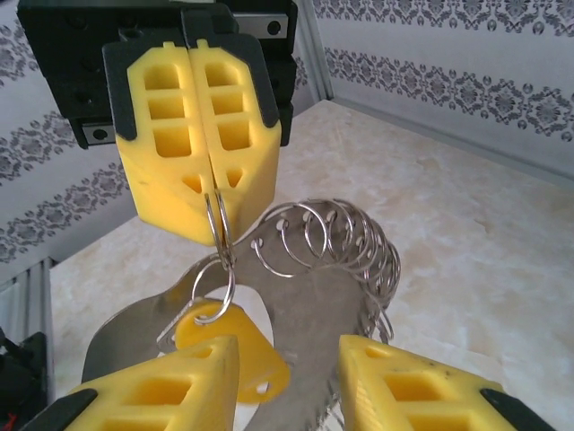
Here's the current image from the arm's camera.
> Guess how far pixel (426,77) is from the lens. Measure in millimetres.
It's 608 millimetres away.
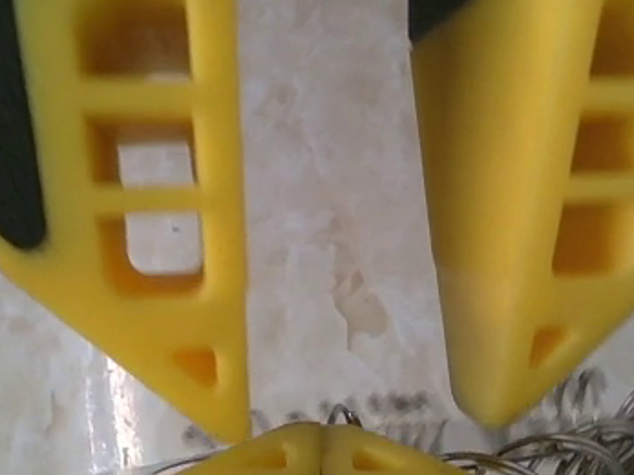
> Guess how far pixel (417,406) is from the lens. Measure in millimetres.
It's 398 millimetres away.
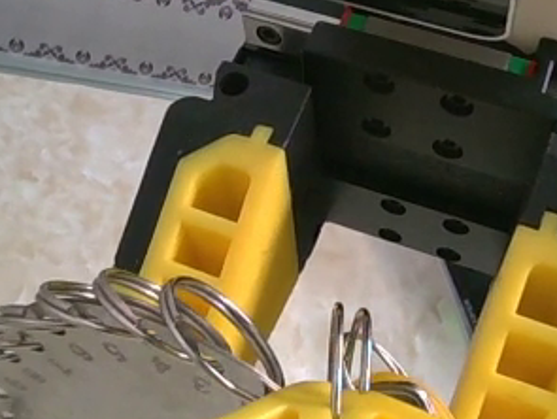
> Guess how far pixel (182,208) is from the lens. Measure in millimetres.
It's 145 millimetres away.
